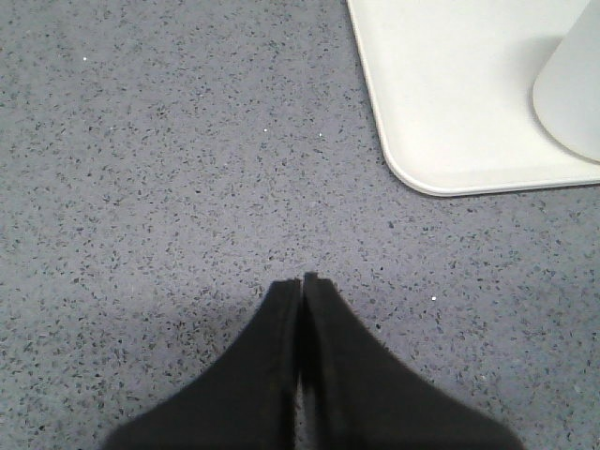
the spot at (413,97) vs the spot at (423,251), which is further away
The spot at (413,97).
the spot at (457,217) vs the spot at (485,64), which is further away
The spot at (485,64).
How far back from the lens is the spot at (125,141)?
11.0 inches.
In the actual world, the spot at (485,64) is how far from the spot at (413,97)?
2.5 inches.
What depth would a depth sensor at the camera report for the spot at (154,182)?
10.6 inches.
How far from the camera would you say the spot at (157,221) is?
10.1 inches.
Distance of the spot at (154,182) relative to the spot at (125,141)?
1.4 inches.
